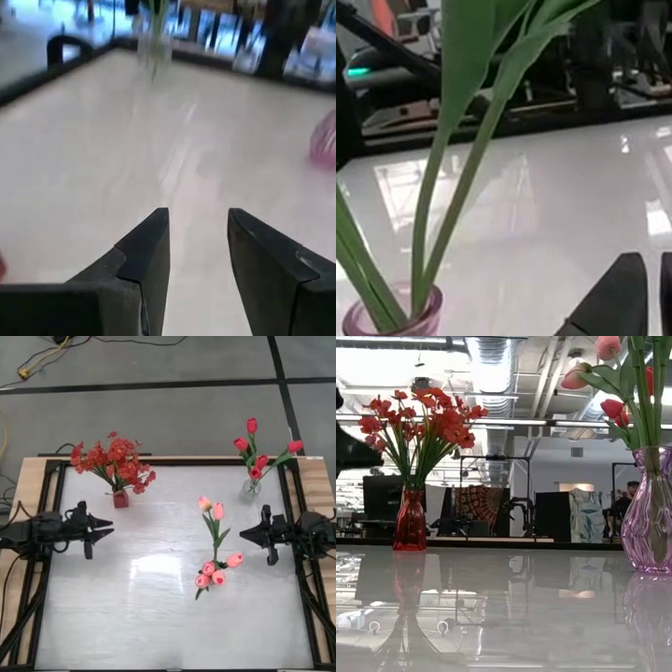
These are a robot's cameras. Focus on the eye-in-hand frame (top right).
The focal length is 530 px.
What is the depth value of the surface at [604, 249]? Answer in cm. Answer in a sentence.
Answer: It's about 40.9 cm away.
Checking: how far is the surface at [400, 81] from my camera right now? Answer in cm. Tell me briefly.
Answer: 87.0 cm.
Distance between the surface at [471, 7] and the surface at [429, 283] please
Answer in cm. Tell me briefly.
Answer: Around 8.6 cm.
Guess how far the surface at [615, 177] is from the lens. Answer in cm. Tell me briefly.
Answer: Depth: 52.1 cm.
